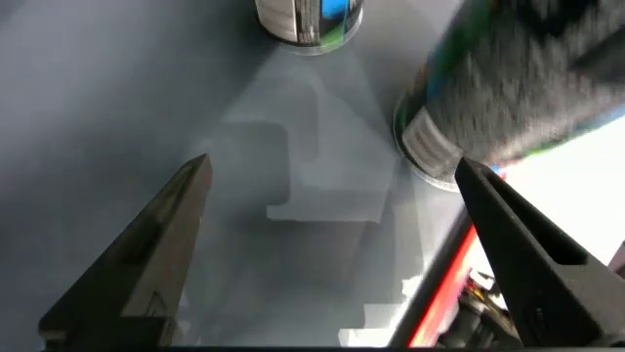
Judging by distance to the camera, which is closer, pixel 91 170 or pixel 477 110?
pixel 477 110

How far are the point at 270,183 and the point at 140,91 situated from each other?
3.89 inches

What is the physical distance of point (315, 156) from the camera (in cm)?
17.8

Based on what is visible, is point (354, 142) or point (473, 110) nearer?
point (473, 110)

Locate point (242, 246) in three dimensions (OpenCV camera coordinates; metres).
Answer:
(-0.036, 0.033, 0.167)

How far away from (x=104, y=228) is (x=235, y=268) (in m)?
0.075

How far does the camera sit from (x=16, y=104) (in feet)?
0.626

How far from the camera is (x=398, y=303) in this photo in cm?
15.8

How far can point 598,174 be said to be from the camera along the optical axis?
6.97 inches

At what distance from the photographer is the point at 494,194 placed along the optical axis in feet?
0.342

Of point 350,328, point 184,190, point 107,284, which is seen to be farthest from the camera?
point 350,328

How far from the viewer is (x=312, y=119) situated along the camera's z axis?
0.603ft

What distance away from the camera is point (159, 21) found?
0.203 meters

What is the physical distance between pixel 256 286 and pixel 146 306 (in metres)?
0.089

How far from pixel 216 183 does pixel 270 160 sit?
0.104 ft

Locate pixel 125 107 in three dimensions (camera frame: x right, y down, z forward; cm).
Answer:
(-11.0, -4.5, 18.9)

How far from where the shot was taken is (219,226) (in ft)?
0.556

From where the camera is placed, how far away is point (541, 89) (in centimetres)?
8.6

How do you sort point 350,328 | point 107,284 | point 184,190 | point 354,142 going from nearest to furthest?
1. point 107,284
2. point 184,190
3. point 350,328
4. point 354,142

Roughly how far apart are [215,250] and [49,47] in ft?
0.558

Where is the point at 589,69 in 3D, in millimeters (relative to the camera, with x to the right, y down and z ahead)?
(65, -26, 74)
